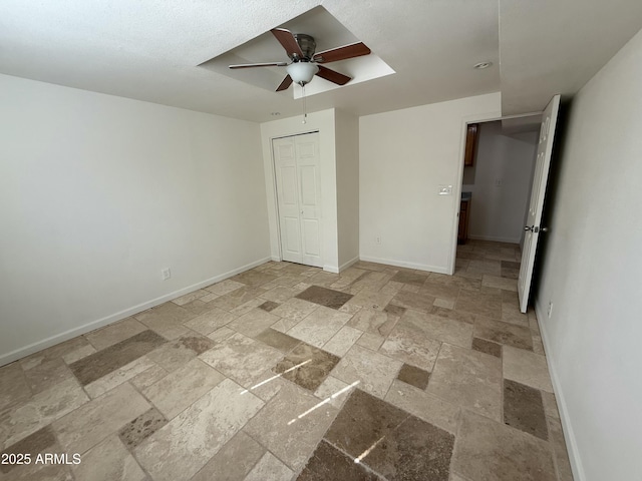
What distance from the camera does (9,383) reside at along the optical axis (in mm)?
1873

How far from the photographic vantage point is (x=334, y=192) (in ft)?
11.5

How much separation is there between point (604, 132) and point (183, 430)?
2969 millimetres

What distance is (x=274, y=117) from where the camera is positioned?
363 centimetres

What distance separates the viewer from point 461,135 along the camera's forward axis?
310 cm

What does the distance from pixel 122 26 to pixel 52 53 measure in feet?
2.30

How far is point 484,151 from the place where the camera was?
4945mm

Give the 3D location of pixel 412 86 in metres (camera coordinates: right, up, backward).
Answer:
(0.91, 1.52, -2.49)

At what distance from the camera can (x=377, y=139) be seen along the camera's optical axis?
3.70 meters

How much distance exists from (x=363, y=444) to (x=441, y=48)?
2.54m

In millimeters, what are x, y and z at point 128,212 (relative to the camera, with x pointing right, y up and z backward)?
(-2036, 292, -2674)

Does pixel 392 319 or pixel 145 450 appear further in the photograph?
pixel 392 319

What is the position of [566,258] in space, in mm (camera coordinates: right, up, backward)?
(1765, -126, -1815)

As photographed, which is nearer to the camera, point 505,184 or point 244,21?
point 244,21

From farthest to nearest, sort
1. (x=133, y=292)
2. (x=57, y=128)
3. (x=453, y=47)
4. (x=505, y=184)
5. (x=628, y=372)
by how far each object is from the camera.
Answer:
(x=505, y=184) > (x=133, y=292) > (x=57, y=128) > (x=453, y=47) > (x=628, y=372)

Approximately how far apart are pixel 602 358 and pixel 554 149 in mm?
2578

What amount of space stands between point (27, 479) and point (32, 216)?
1.91 m

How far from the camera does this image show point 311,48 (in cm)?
199

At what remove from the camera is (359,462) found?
4.16ft

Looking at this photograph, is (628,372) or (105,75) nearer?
(628,372)

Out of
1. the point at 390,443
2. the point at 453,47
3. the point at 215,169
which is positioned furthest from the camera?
the point at 215,169

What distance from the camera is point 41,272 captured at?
7.26 feet

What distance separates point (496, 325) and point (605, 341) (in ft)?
4.52
